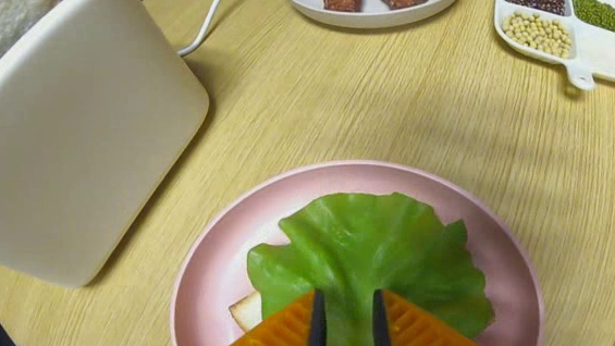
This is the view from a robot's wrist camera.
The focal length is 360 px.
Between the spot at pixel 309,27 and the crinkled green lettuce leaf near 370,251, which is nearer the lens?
Going with the crinkled green lettuce leaf near 370,251.
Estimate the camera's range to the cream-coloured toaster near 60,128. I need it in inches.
About 6.6 in from the camera.
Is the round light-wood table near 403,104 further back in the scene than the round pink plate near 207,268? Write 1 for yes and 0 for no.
1
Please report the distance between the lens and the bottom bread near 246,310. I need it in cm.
The bottom bread near 246,310 sits about 19.2 cm away.
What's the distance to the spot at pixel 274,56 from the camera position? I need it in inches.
I'd estimate 13.0 in.
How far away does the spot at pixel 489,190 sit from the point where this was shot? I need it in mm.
Depth: 215 mm.
